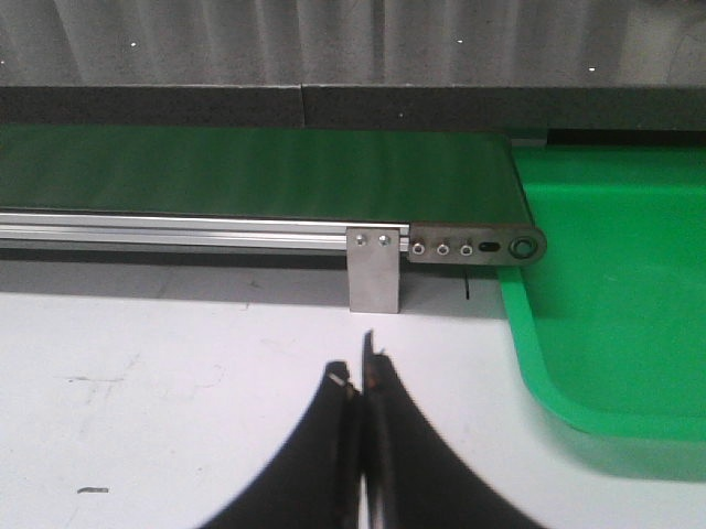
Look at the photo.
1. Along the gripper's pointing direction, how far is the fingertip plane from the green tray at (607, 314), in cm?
Approximately 22.5 cm.
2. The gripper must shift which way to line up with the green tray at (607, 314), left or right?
Right.
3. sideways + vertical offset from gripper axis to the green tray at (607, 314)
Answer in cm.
Right by 16.4 cm / down by 9.4 cm.
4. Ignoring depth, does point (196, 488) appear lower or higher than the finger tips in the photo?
Lower.
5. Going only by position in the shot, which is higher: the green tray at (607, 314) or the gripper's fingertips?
The green tray at (607, 314).
